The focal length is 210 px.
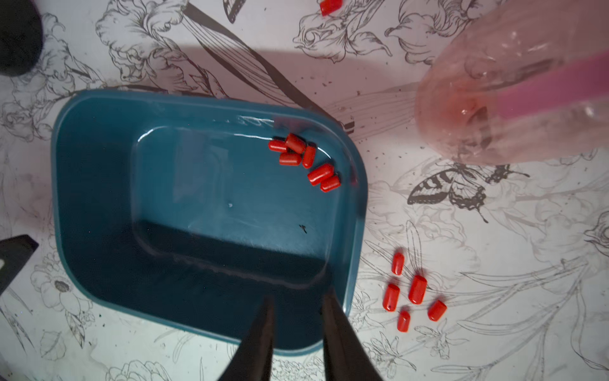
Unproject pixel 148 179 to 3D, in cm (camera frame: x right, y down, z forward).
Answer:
(-16.1, -0.7, 22.9)

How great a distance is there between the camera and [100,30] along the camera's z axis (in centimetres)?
22.0

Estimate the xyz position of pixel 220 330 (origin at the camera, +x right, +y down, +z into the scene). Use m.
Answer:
(-0.061, 0.105, 0.167)

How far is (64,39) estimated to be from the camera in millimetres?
229

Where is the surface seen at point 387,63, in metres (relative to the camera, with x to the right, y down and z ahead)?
(0.075, -0.097, 0.180)

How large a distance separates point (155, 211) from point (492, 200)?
32.4cm

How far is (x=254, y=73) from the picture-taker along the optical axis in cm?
20.0

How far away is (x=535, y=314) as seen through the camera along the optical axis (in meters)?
0.186

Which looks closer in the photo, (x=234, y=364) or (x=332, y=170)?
(x=234, y=364)

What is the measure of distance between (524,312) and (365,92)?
0.746 ft

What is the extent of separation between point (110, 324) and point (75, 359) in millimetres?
86

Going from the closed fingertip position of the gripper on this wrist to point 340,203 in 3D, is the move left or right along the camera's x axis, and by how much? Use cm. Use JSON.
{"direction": "right", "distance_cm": 3.8}

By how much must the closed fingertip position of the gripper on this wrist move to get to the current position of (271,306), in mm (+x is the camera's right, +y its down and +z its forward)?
(-12, -6, -9)

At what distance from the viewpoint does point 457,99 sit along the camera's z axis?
0.573 ft

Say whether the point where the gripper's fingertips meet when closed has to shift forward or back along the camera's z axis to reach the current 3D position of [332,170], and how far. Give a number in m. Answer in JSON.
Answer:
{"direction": "forward", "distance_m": 0.094}

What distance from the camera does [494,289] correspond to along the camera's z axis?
18.9cm

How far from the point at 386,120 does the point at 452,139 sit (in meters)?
0.056

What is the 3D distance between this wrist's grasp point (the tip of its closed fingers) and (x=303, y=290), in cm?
12.4

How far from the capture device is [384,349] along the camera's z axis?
21.4 cm

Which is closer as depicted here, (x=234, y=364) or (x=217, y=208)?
(x=234, y=364)

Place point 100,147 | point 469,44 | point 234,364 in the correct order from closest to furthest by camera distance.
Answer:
point 234,364 < point 469,44 < point 100,147

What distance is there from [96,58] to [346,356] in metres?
0.329

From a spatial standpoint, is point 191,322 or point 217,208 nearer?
point 191,322

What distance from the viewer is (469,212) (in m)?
0.184

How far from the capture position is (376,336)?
0.214 metres

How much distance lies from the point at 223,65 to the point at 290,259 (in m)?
0.187

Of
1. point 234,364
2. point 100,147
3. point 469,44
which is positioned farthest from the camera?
point 100,147
